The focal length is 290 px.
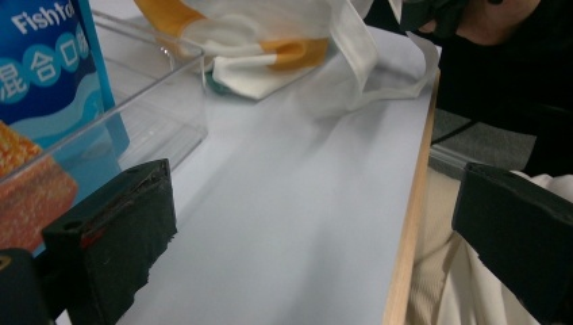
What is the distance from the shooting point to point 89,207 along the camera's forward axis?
6.3 cm

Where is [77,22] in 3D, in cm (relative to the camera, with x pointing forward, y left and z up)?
(14.4, 10.3, 6.9)

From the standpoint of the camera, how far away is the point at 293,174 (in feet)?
0.805

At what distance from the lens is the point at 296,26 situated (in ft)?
0.954

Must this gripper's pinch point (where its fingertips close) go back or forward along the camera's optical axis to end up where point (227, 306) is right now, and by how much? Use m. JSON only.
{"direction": "forward", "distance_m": 0.055}

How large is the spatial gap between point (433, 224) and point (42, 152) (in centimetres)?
34.8

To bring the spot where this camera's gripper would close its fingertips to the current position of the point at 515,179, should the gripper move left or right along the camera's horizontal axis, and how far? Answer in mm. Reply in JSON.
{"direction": "right", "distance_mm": 49}

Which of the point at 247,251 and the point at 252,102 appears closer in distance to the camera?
the point at 247,251

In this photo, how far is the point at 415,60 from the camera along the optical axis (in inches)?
16.82

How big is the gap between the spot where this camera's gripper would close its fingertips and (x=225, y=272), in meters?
0.102

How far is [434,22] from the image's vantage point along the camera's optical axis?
10.75 inches

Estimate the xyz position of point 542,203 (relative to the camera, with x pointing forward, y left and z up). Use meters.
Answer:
(0.064, -0.056, -0.009)

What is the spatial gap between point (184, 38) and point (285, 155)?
0.154 meters

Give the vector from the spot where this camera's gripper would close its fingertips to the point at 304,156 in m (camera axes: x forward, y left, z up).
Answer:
(0.148, -0.006, 0.013)

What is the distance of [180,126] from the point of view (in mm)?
222

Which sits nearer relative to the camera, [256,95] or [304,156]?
[304,156]

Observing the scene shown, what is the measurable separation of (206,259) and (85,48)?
0.448ft

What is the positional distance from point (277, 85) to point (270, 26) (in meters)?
0.060

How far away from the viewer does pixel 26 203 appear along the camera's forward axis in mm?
132

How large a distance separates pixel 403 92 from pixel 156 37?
0.268 m

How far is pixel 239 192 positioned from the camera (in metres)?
0.224

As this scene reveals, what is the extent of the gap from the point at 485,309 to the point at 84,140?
1.024 feet

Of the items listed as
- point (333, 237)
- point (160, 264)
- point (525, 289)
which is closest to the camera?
point (525, 289)

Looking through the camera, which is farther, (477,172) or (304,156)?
(304,156)

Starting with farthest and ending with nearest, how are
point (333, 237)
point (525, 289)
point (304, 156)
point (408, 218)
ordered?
1. point (304, 156)
2. point (408, 218)
3. point (333, 237)
4. point (525, 289)

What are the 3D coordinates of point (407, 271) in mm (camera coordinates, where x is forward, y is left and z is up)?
(198, -82, -74)

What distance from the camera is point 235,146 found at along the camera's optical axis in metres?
0.258
